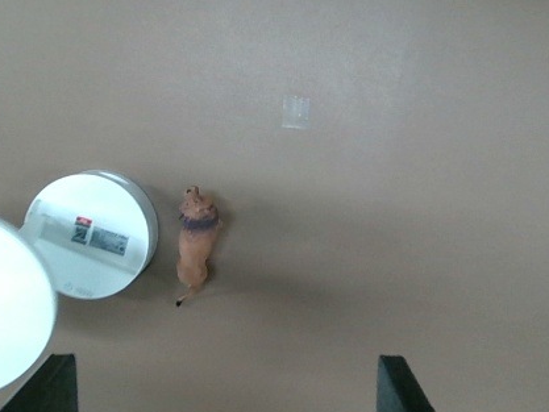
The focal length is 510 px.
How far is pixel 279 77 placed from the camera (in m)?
0.470

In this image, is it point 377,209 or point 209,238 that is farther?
point 377,209

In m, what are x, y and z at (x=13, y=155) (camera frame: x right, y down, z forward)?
(-0.253, -0.049, 0.485)

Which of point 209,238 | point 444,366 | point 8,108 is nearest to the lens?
point 209,238

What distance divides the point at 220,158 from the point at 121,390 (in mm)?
258

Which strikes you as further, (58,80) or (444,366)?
(444,366)

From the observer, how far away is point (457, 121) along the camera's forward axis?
1.562 feet

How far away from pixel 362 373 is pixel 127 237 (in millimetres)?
266

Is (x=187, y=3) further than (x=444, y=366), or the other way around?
(x=444, y=366)

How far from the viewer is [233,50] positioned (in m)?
0.466

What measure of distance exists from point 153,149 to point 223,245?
114 mm

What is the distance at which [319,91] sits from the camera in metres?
0.472

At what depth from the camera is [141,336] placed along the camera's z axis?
1.691 feet

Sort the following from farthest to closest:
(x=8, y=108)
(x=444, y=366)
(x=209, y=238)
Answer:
(x=444, y=366) → (x=8, y=108) → (x=209, y=238)

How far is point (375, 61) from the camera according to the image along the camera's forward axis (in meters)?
0.467

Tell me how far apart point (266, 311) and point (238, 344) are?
1.73 inches

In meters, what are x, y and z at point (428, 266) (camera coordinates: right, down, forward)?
(0.148, 0.058, 0.500)

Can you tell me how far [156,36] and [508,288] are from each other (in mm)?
415

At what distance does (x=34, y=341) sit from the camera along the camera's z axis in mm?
296

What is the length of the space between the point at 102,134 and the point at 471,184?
355 mm

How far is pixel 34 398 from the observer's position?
0.125m

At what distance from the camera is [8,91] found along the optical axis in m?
0.474

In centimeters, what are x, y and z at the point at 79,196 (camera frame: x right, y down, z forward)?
(-17.7, -0.8, 45.8)
